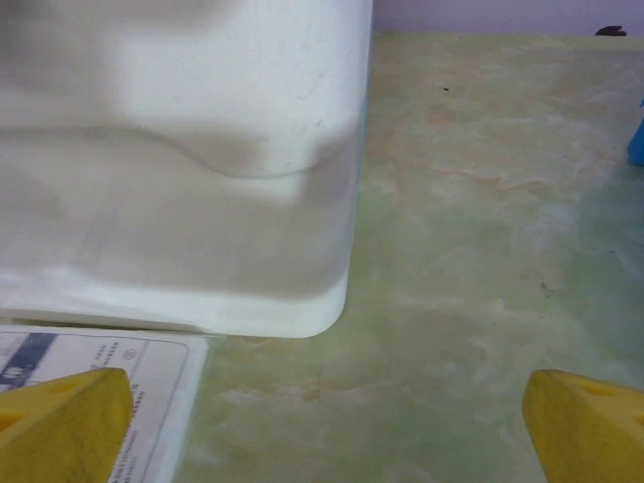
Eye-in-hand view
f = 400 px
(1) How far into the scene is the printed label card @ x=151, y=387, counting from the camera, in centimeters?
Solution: 15.1 centimeters
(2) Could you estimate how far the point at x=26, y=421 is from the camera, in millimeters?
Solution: 66 millimeters
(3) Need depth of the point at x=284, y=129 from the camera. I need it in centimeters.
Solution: 8.6 centimeters
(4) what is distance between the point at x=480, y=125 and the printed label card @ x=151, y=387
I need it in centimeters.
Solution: 25.8 centimeters
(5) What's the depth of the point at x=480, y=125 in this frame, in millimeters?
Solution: 278 millimeters
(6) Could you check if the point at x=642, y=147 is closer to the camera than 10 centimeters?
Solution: nope
